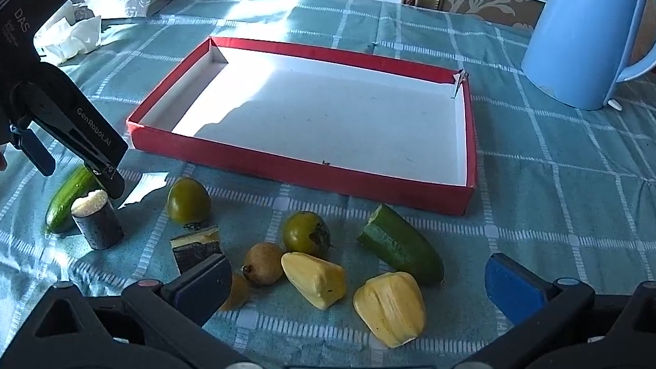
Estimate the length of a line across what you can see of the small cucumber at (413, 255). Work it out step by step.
Physical span ≈ 6.8 cm
Opposite edges: (368, 220), (443, 278)
Span in the image = √((443 − 368)² + (278 − 220)²) = 95 px
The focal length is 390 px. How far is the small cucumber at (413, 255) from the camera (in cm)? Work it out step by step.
Distance = focal length × physical span ÷ span in the image = 390 × 6.8 ÷ 95 = 27.9 cm
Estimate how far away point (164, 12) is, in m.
0.561
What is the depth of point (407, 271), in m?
0.267
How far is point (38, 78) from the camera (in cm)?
16.8
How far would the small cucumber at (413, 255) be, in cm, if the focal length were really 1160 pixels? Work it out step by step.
Distance = focal length × physical span ÷ span in the image = 1160 × 6.8 ÷ 95 = 83.0 cm
